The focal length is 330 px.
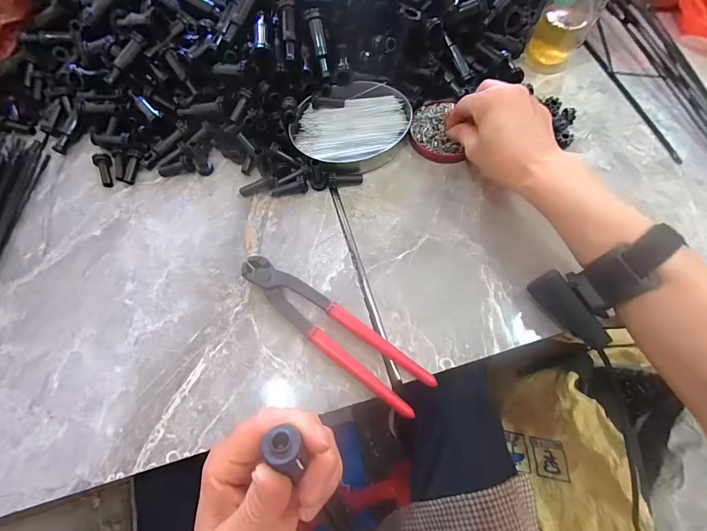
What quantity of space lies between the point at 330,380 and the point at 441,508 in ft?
0.817

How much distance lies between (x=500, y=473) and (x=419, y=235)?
30.5 centimetres

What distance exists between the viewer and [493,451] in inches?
16.12

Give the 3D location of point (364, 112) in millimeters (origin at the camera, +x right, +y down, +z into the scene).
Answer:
(13, -176, 384)

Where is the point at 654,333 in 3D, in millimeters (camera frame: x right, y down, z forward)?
(213, 48, 236)

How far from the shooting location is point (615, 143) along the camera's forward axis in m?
0.376

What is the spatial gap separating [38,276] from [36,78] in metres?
0.265

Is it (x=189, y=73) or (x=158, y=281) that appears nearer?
(x=158, y=281)

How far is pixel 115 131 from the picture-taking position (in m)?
0.380

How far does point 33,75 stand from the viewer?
0.413 m

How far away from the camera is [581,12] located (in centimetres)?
36.6

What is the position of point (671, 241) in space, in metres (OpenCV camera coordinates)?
(0.223, -0.017, 0.234)

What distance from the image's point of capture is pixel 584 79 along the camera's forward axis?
1.340 ft

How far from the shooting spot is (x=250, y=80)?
0.360 meters

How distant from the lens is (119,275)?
0.336m

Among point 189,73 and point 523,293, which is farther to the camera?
point 189,73

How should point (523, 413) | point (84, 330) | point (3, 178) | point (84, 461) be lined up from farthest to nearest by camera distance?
point (523, 413) > point (3, 178) > point (84, 330) > point (84, 461)

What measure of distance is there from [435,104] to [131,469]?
0.467m

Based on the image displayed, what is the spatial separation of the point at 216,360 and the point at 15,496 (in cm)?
18.0

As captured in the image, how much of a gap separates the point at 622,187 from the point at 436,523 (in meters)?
0.436

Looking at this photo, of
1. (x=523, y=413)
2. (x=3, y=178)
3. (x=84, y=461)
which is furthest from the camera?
(x=523, y=413)

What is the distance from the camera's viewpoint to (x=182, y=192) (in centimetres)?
37.4

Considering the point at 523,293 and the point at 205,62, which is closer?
the point at 523,293
